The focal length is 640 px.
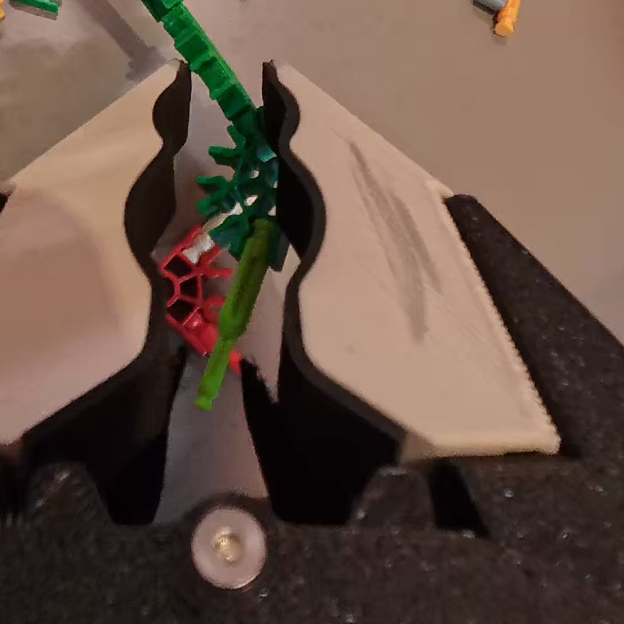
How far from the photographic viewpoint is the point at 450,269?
87 millimetres

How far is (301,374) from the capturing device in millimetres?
75

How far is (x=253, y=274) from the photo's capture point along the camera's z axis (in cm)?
13.7

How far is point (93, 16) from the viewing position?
6.50 inches

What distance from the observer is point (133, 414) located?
7.4 cm

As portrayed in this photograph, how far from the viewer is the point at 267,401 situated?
177 mm

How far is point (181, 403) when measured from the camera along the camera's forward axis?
169 mm

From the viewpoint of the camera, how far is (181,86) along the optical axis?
0.378 ft
